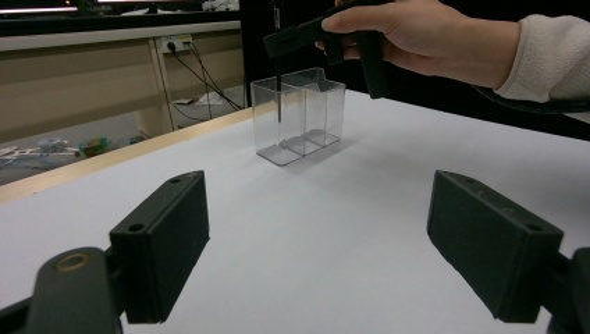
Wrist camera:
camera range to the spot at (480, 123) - 53.0cm.
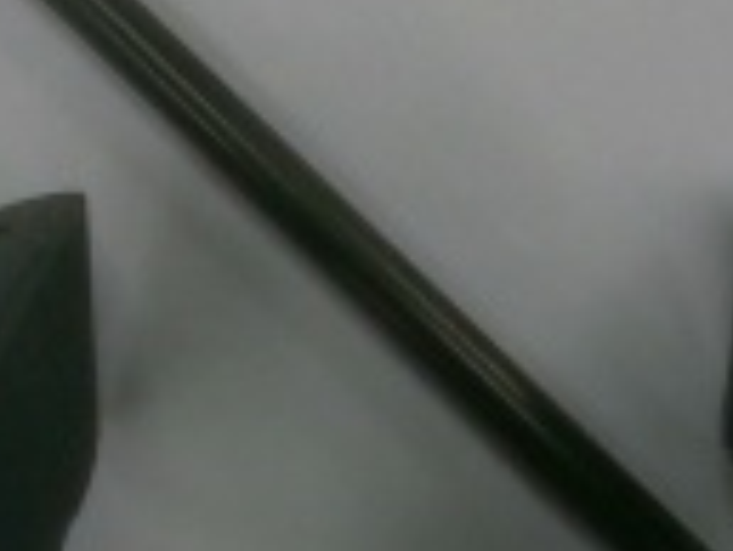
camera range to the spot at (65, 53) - 11.9cm.
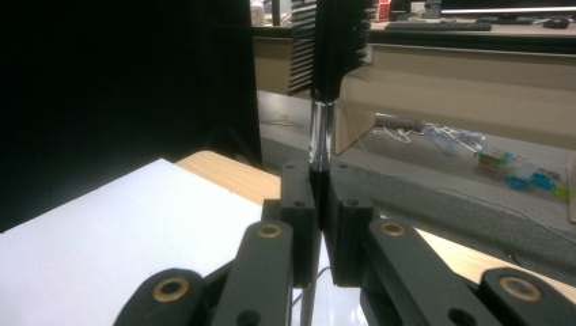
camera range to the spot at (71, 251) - 37.1cm.
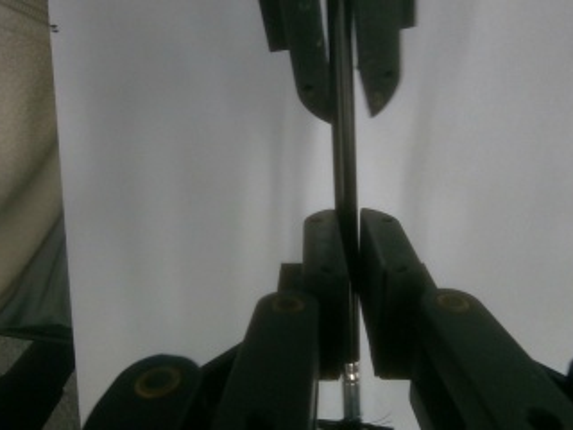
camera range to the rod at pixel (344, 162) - 9.2cm.
